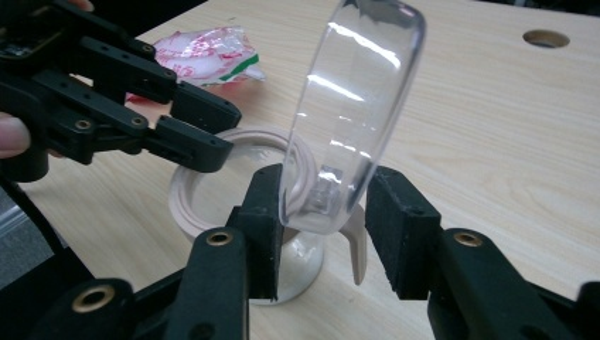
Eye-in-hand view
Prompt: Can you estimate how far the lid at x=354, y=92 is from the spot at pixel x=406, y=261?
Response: 0.043 meters

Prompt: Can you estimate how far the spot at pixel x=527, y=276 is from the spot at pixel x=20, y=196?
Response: 0.458 meters

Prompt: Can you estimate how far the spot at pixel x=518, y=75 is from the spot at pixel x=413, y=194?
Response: 0.354 meters

